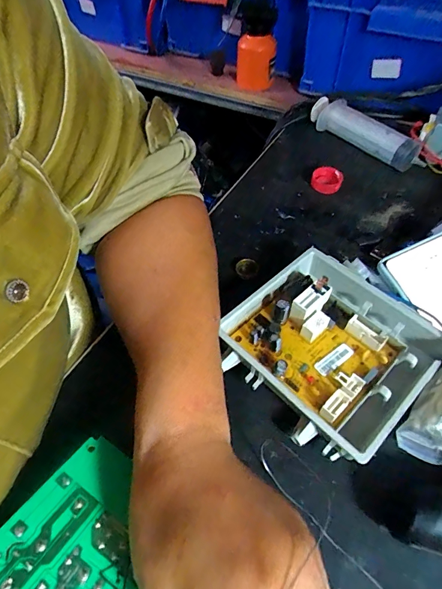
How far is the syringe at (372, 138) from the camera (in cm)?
41.4
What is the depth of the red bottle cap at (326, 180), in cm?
37.8
